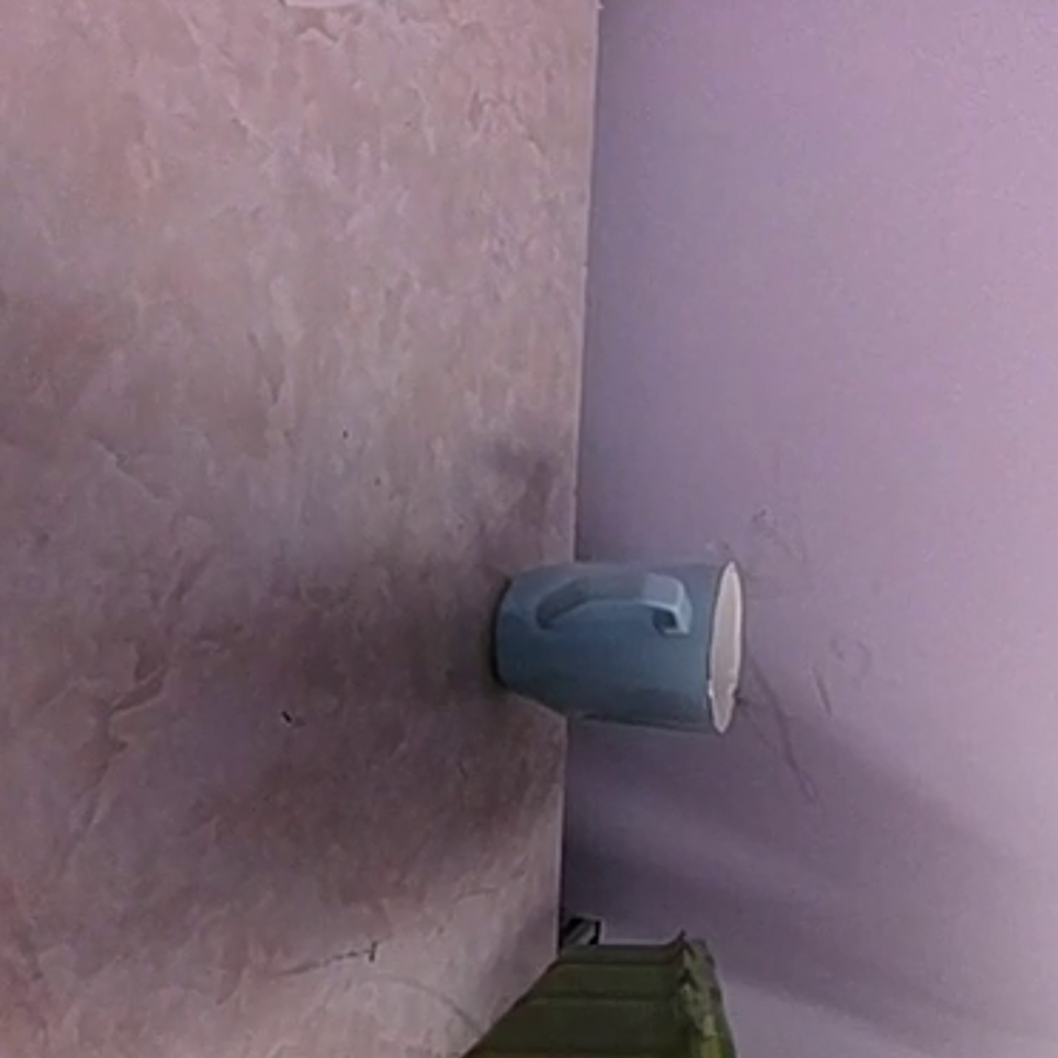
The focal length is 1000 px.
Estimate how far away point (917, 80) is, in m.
0.583
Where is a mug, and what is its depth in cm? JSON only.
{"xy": [605, 642], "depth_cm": 45.6}
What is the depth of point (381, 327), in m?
0.361
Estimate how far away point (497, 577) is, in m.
0.494
